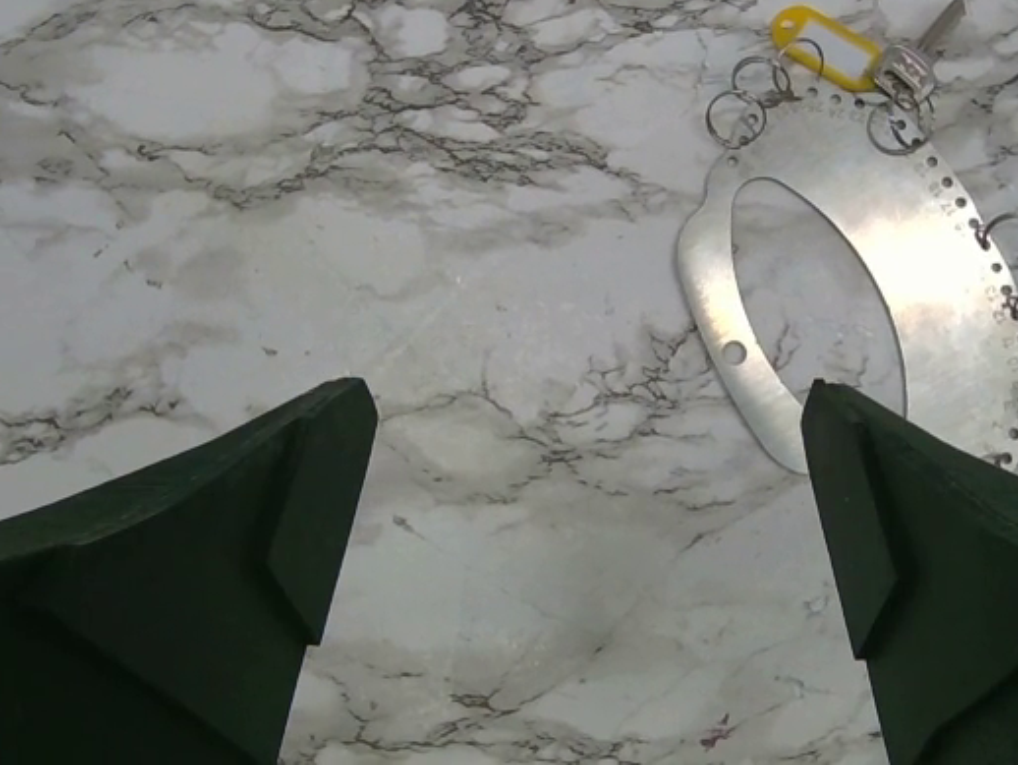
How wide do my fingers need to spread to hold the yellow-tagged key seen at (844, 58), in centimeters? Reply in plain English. In reality, the yellow-tagged key seen at (844, 58) is 2.3 centimetres wide.
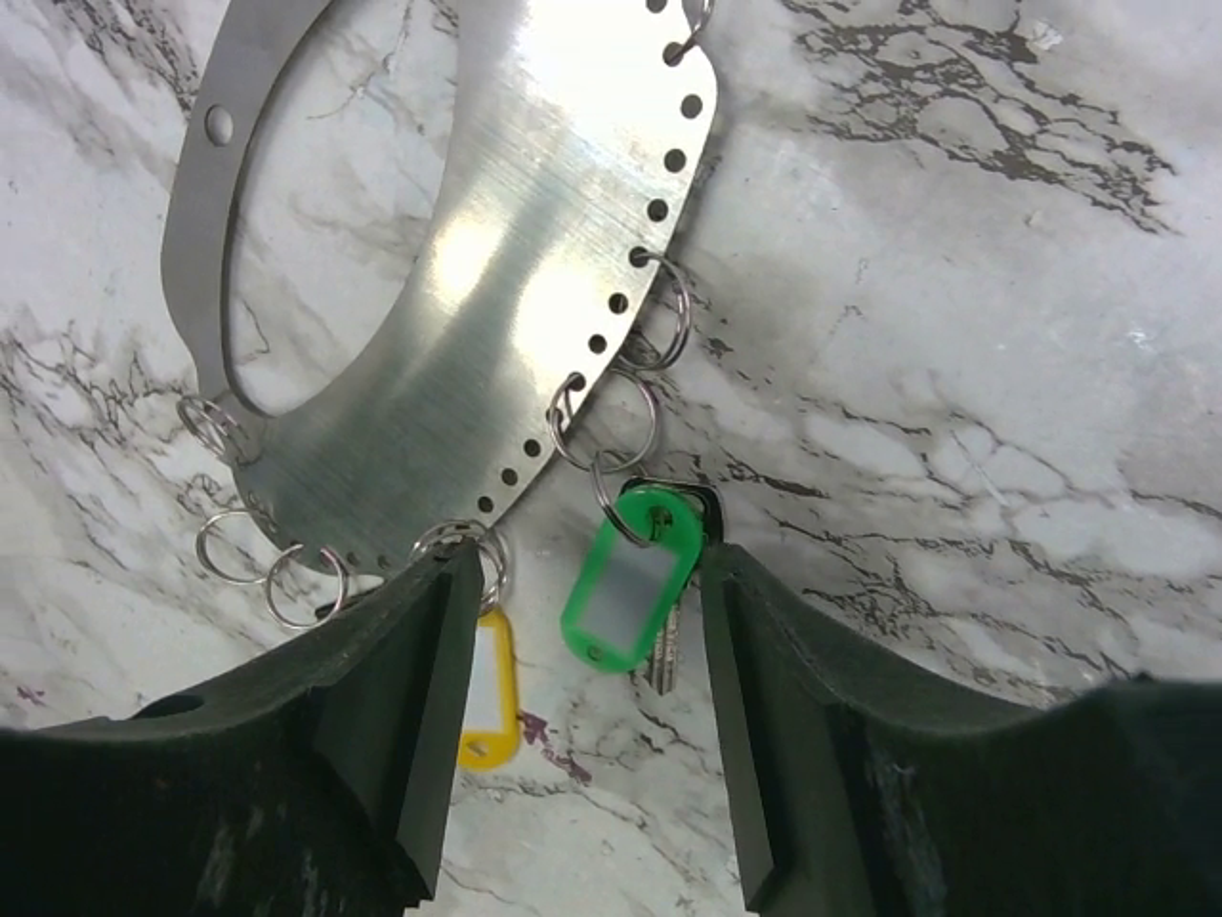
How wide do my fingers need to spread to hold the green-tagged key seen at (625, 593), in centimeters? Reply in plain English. In reality, the green-tagged key seen at (625, 593) is 2.2 centimetres wide.
